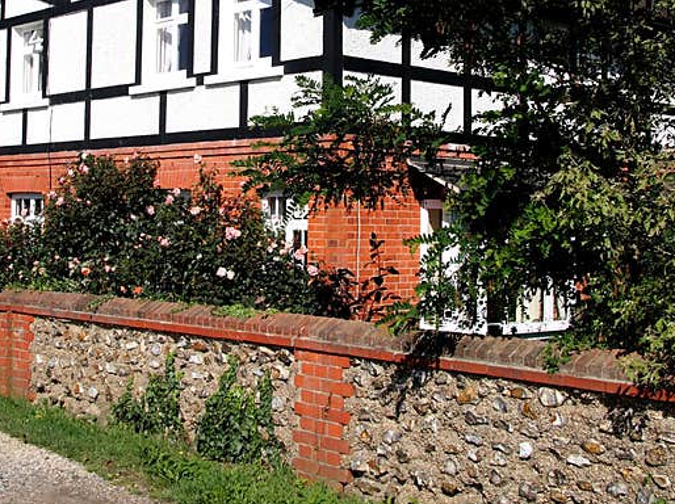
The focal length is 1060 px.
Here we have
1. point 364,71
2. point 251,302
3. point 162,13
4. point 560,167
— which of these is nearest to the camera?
point 560,167

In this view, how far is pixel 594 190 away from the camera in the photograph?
5610mm

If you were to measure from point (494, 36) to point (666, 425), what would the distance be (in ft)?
7.87

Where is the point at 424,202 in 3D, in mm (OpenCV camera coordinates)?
(1039, -591, 12694)

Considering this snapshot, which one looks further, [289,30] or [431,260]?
[289,30]

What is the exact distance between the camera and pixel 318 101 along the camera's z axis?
284 inches

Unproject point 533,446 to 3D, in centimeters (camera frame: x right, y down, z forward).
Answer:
(112, 112, 621)

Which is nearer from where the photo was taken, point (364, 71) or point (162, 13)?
point (364, 71)

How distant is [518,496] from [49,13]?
12.2 m

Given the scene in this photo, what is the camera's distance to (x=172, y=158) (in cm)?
1374

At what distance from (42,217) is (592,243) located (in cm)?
798

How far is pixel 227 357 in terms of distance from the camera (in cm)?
837

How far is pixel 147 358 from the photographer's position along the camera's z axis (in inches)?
357

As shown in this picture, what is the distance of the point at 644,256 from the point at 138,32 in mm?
10299

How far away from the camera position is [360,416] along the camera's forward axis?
7290 mm

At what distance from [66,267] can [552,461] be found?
264 inches

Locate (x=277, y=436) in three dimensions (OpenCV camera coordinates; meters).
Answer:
(-0.45, 1.37, 7.94)

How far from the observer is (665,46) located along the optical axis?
18.6 ft

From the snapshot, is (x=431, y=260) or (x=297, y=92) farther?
(x=297, y=92)

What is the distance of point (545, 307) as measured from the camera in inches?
509

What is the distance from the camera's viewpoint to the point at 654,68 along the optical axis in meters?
5.71

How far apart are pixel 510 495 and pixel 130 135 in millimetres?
9472

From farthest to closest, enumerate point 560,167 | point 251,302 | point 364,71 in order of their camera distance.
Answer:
point 364,71
point 251,302
point 560,167
